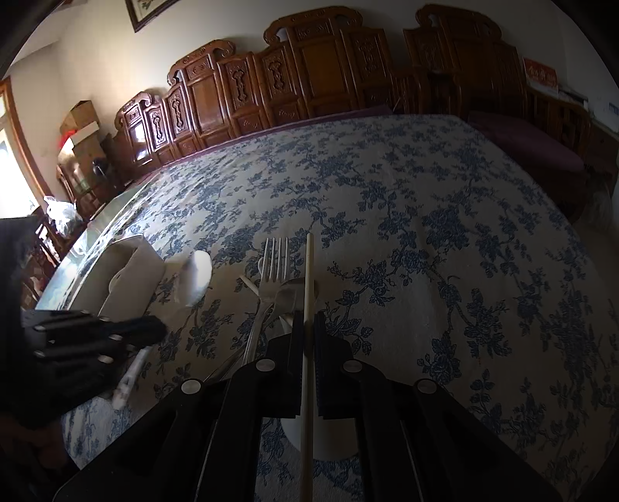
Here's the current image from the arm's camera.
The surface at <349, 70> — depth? 88.4 centimeters.
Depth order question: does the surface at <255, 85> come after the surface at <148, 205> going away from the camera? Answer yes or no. Yes.
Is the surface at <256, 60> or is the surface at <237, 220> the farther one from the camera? The surface at <256, 60>.
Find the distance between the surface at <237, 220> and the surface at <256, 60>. 120.5 centimeters.
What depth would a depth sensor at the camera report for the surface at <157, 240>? 34.0 centimeters.
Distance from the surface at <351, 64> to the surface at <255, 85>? 52.1 centimeters.
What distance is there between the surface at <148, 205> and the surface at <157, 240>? 23.6 centimeters.
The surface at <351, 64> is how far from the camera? 86.3 centimeters.
